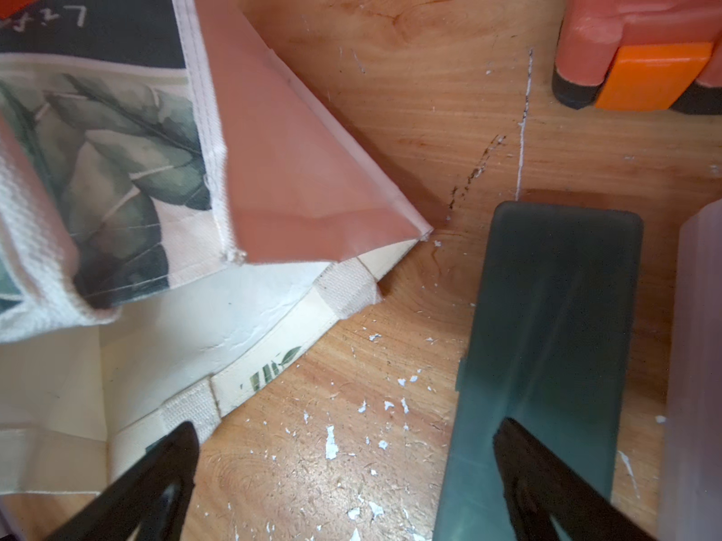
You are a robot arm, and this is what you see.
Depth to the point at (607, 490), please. 14 centimeters.
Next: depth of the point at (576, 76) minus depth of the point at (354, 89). -10 centimeters.
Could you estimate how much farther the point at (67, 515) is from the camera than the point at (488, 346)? 12 centimeters.
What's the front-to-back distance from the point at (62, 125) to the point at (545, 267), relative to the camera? 4 centimeters.
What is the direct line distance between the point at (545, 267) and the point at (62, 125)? 24 centimeters.
